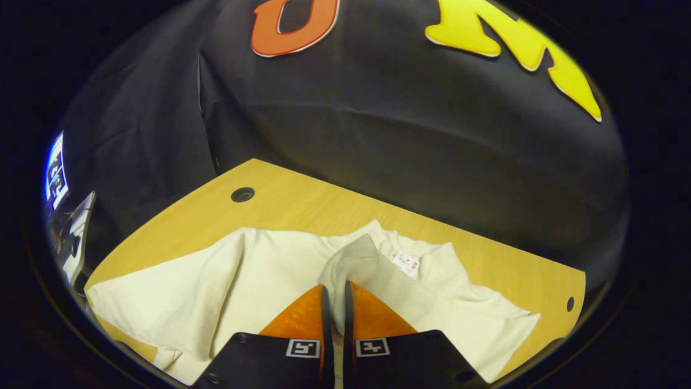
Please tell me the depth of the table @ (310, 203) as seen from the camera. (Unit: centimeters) 37.8 centimeters
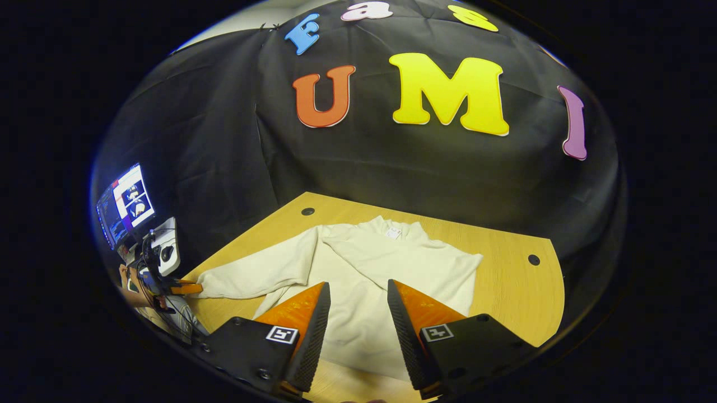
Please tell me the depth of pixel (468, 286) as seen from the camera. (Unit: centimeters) 33.0 centimeters
